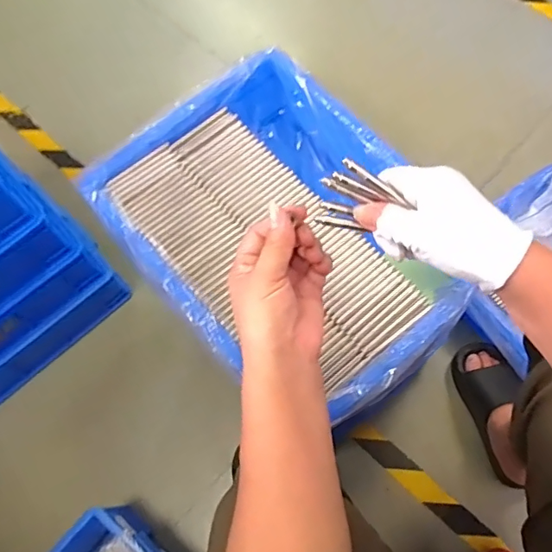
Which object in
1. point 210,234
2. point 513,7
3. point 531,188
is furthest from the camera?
point 513,7

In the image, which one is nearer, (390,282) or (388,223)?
(388,223)

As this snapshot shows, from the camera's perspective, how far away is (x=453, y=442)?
0.822 meters

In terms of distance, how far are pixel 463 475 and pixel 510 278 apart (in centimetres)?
60.5

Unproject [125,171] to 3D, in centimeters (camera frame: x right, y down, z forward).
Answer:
(-17.7, -12.3, 62.4)

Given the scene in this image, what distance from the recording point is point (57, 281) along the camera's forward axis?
0.874 metres

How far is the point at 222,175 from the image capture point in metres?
0.624

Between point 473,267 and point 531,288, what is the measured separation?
42 millimetres

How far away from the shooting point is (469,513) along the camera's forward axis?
770 millimetres

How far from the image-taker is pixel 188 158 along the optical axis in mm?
637

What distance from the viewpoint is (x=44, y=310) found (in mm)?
877

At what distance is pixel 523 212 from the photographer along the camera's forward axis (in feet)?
2.888

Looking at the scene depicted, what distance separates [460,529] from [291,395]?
2.009 feet

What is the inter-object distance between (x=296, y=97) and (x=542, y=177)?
48.8cm

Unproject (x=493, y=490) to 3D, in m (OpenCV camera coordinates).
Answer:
(0.369, 0.363, 0.778)

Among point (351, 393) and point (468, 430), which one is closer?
point (351, 393)

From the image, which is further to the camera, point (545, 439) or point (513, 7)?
point (513, 7)

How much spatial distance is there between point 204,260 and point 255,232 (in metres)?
0.178

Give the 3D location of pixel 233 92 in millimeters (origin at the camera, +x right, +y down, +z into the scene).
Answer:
(-51, -231, 656)

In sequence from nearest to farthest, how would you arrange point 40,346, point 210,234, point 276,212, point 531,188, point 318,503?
1. point 318,503
2. point 276,212
3. point 210,234
4. point 531,188
5. point 40,346

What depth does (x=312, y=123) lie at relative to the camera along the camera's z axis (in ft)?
2.165

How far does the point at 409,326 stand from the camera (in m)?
0.506

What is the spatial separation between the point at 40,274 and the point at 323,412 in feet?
1.989
